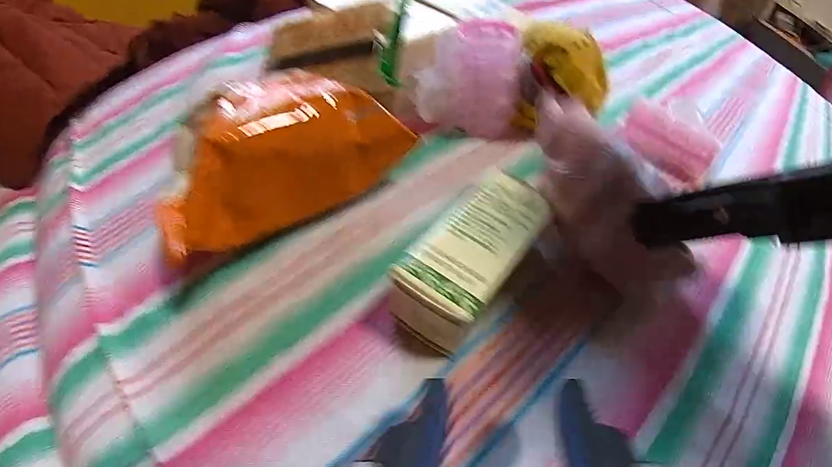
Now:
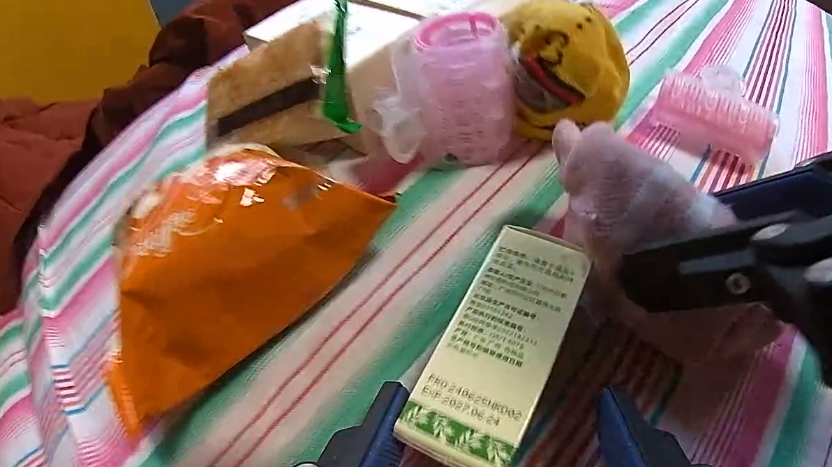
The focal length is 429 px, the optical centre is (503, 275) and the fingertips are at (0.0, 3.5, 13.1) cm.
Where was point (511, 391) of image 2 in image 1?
[484, 266]
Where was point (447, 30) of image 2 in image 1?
[479, 30]
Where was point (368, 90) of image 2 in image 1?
[411, 61]
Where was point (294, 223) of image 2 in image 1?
[350, 131]
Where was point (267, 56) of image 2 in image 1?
[336, 17]
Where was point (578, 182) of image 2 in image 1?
[556, 147]
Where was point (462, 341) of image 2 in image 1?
[454, 228]
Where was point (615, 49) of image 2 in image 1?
[600, 70]
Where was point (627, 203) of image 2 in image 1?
[592, 167]
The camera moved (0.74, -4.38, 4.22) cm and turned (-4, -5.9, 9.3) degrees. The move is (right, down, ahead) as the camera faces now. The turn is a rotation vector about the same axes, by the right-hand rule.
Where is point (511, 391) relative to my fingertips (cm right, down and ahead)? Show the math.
Match in image 1: (484, 266)
Lens distortion: small
Without the rotation = (484, 266) rotated by (4, 5.9, -9.3) degrees = (524, 236)
Disparity in y = 236 - 391 = -155 px
Pixels from centre = 236 - 275 = -39 px
Depth = (focal length * move down - pixels from centre * move ahead) / disparity = (429 * (-4.38) - (-39) * 4.22) / (-155) = (-1879.02 - (-164.58)) / (-155) = -1714.44 / (-155) = 11.1 cm
Right of the camera = (x - centre x) * depth / focal length = (511 - 503) * 11.1 / 429 = 0.2 cm
Down from the camera = (y - centre y) * depth / focal length = (391 - 275) * 11.1 / 429 = 3.0 cm
From the fingertips = (right, down, depth) - fingertips = (0.2, 3.0, 11.1) - (0.0, 3.5, 13.1) = (0.2, -0.5, -2.0) cm
Between the fingers? yes
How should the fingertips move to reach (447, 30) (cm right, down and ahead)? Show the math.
Match in image 1: (479, 30)
Lens distortion: too large to triangulate
Estimated depth ≈ 14.5 cm
Right of the camera ≈ -2.2 cm
Down from the camera ≈ -9.5 cm
From the fingertips = (right, down, depth) - fingertips = (-2.2, -9.5, 14.5) - (0.0, 3.5, 13.1) = (-2.2, -13.0, 1.4) cm
Between the fingers? no
